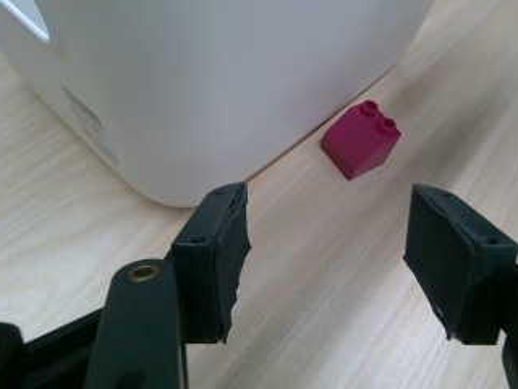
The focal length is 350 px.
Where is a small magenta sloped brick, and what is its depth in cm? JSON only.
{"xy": [360, 140], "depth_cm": 20.9}
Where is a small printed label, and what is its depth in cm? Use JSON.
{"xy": [91, 123], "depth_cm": 14.7}
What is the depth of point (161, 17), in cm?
9.4
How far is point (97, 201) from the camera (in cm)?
18.2
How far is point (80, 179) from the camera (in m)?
0.187
